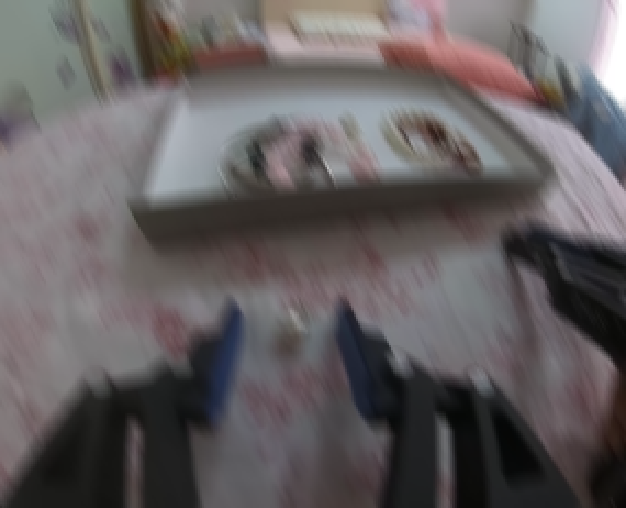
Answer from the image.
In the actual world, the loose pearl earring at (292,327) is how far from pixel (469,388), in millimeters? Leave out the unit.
77
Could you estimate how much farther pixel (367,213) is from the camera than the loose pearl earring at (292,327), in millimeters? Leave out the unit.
39
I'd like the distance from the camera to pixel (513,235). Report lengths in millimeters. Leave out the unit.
150
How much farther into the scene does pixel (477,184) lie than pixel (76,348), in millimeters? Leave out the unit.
56
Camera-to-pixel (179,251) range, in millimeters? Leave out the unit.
143
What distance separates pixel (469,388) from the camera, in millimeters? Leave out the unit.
67
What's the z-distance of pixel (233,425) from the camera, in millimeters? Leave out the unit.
97
